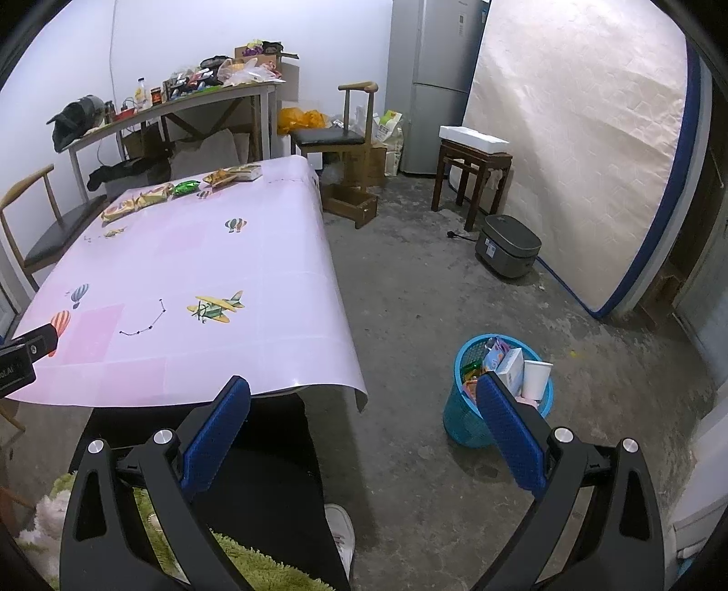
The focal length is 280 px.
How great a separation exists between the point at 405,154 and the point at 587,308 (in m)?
1.611

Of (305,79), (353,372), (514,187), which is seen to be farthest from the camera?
(305,79)

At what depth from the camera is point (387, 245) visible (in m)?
1.261

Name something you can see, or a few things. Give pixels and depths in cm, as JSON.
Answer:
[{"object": "paper cup", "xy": [536, 380], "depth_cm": 51.0}, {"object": "blue basket", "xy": [473, 423], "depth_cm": 51.4}]

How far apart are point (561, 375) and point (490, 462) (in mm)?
453

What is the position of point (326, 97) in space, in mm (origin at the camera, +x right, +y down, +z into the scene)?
(-289, -1732, 1921)

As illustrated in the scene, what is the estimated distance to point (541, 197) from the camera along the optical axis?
116.5cm

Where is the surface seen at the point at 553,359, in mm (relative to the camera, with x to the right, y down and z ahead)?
(705, 214, 829)

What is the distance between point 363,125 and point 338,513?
1.813 metres

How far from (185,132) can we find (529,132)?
7.652ft

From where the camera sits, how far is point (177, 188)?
50.9 cm

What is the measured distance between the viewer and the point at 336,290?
0.336 meters

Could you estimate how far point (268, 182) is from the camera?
56.3 cm

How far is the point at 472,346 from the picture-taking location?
0.611 m

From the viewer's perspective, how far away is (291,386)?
0.704ft

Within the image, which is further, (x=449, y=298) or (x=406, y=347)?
(x=449, y=298)

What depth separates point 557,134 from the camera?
95.1cm
